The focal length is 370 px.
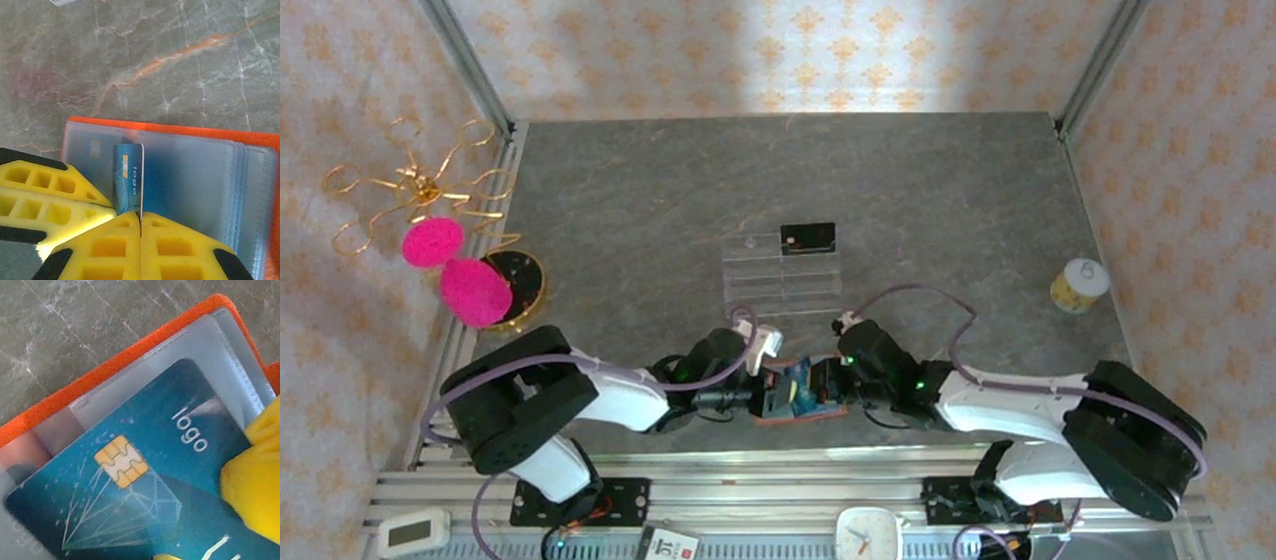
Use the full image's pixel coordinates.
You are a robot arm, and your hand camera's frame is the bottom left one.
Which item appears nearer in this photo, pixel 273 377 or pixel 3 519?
pixel 3 519

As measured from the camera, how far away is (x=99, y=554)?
0.088 m

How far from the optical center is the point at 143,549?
9.0 cm

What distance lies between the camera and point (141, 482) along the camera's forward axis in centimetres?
8.7

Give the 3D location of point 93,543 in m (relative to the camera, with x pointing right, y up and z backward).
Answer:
(-0.011, -0.029, -0.087)

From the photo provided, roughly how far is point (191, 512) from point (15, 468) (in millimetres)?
44

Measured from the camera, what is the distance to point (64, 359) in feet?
0.362

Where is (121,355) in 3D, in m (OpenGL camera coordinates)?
(-0.006, 0.020, -0.120)

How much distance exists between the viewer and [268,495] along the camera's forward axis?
0.083 meters

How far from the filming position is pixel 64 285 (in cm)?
11.7

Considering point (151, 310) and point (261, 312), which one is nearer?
point (151, 310)

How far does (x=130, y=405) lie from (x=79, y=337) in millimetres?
41

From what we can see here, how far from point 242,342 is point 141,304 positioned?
0.040 metres

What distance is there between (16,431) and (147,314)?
0.221 feet

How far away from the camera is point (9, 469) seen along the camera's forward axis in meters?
0.088

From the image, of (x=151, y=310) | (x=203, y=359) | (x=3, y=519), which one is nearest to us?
(x=3, y=519)

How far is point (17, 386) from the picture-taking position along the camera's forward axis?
0.100m
